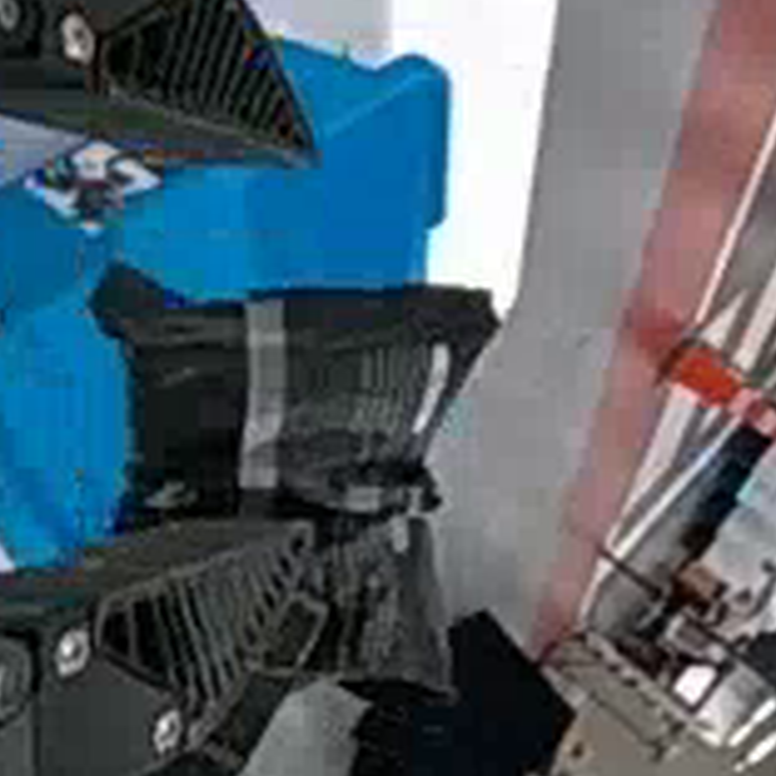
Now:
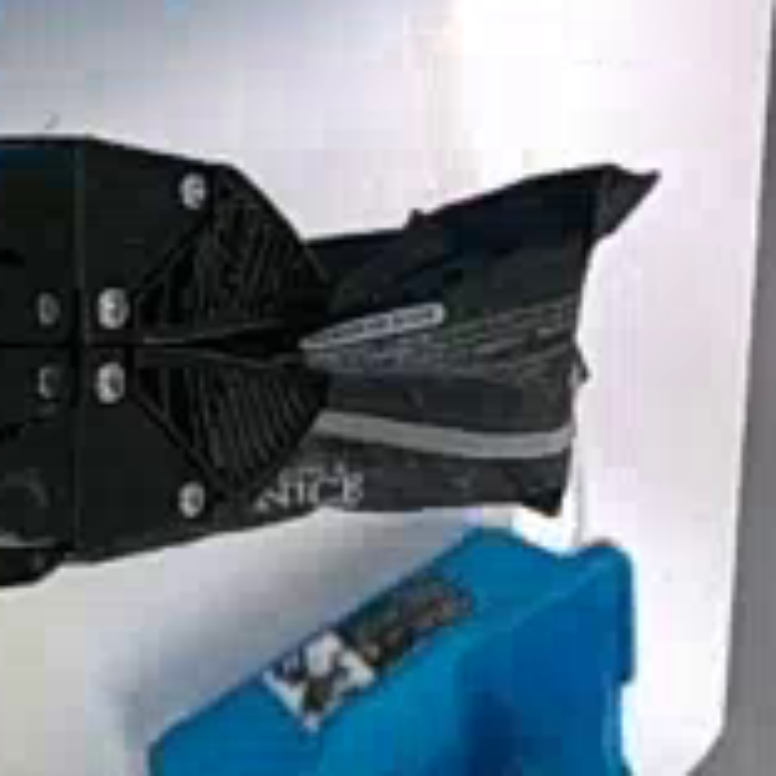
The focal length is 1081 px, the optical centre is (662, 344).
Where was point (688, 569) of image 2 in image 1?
[495, 125]
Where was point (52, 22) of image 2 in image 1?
out of view
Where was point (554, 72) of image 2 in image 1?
out of view
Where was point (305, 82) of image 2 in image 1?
out of view
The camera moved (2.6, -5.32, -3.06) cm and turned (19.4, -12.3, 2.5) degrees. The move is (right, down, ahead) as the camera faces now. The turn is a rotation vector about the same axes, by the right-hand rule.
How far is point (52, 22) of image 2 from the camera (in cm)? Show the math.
Match in image 1: out of view, so can't triangulate
Estimated depth ~ 30.1 cm
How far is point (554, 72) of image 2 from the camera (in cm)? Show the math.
Match in image 1: out of view, so can't triangulate
Estimated depth ~ 44.3 cm
